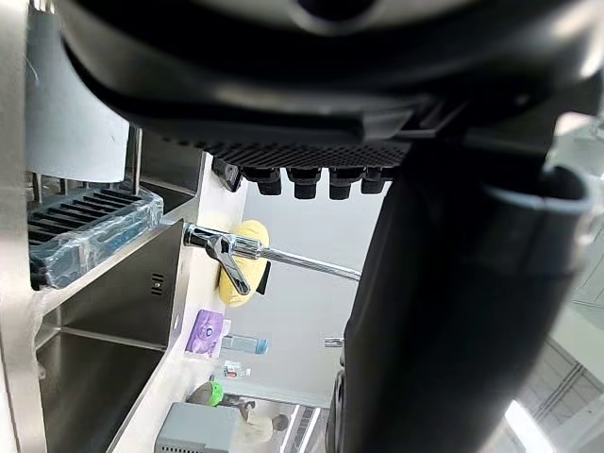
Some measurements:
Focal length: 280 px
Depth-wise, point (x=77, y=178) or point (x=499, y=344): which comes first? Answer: Point (x=499, y=344)
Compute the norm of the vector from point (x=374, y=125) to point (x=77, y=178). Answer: About 25.1 cm
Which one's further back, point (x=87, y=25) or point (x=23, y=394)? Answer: Point (x=23, y=394)
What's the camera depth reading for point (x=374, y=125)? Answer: About 5.1 cm
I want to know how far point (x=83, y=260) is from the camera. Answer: About 22.6 cm
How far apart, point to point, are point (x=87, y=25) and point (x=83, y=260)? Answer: About 24.8 cm
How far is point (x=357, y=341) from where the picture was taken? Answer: About 6.4 cm
